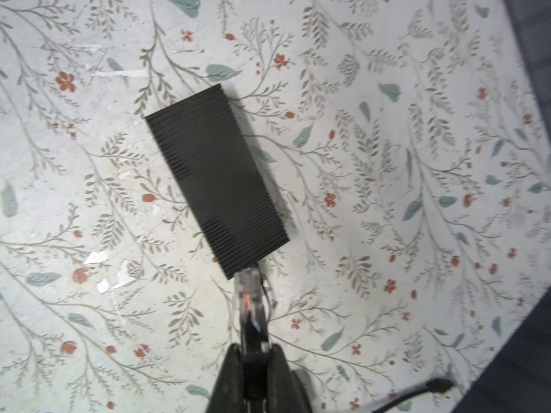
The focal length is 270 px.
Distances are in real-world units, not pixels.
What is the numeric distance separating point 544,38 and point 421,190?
26.9 centimetres

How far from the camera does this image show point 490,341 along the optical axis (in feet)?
1.306

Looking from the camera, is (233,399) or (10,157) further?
(10,157)

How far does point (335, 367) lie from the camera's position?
1.003 ft

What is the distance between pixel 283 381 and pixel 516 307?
492mm

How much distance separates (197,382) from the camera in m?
0.248

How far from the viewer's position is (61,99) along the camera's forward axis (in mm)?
194

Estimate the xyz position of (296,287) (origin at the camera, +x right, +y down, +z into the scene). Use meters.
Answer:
(0.020, 0.080, 0.281)

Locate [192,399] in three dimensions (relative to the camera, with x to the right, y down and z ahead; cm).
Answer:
(-8.0, 17.2, 24.8)

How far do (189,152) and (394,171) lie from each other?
0.756 feet

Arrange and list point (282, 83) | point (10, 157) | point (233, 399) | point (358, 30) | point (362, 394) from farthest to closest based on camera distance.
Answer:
point (362, 394) → point (358, 30) → point (282, 83) → point (10, 157) → point (233, 399)

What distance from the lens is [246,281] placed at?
0.093m

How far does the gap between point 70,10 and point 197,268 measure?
0.713 feet

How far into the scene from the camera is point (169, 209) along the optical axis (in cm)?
22.9

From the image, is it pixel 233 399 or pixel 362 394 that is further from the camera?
pixel 362 394

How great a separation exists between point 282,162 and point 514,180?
1.136 ft

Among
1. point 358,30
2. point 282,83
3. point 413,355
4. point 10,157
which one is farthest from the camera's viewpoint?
point 413,355

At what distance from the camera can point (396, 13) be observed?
0.301 m

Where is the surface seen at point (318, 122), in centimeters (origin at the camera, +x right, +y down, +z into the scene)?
(4.3, -8.1, 27.7)

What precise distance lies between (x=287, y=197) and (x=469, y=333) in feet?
1.063

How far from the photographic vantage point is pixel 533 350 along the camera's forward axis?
1.406 feet

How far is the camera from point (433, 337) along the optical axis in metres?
0.358

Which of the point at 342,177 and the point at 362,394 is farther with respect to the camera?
the point at 362,394
